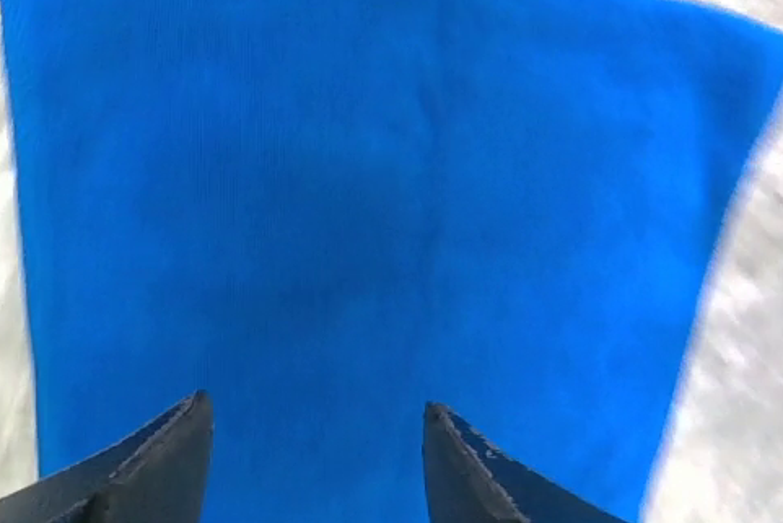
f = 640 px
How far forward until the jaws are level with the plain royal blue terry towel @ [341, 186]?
10.9 centimeters
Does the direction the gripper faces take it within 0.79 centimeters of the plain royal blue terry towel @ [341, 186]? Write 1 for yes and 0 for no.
0
